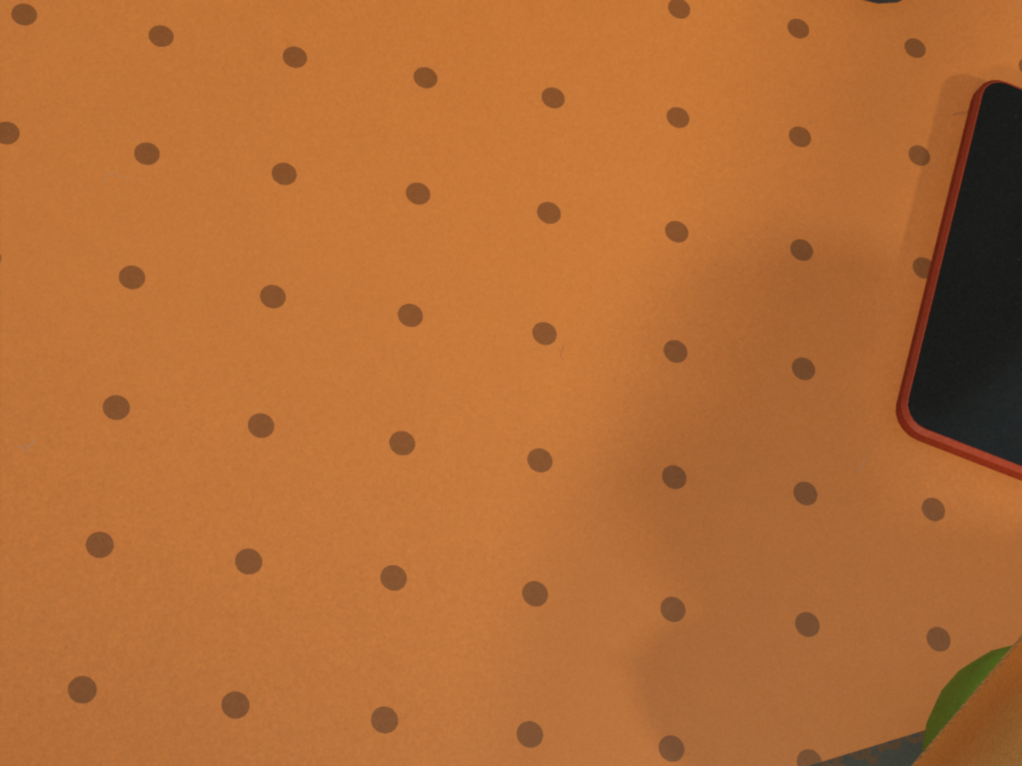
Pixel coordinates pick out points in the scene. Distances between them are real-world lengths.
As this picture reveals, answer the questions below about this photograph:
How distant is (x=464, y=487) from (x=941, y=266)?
0.201 meters

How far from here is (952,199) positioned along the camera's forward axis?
82.6 cm

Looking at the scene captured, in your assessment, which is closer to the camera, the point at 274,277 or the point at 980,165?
the point at 274,277

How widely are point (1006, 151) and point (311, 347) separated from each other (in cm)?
27.9

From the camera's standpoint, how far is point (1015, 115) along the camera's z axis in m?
0.847

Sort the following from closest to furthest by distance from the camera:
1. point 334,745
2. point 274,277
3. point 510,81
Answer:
point 334,745 < point 274,277 < point 510,81

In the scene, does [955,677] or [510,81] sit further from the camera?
[510,81]

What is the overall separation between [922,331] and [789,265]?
0.053m

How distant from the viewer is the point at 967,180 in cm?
83.0

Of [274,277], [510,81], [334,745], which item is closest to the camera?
[334,745]

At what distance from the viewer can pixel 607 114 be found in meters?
0.814

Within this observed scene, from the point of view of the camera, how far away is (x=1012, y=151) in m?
0.840

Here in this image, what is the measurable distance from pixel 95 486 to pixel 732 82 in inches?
11.26

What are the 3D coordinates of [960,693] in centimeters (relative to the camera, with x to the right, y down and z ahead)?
(14.3, 9.8, 70.7)

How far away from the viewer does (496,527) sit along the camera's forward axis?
74.1cm

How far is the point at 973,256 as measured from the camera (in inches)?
32.18

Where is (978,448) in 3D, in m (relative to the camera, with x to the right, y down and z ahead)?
(0.165, 0.023, 0.786)

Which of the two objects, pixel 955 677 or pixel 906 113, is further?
pixel 906 113

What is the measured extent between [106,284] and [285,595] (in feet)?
0.400

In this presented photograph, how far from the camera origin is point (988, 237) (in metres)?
0.822

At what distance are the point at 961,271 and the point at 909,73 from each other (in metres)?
0.088

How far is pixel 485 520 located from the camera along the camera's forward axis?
2.431ft

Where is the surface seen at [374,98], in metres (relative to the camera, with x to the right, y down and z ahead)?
(-0.049, -0.102, 0.794)
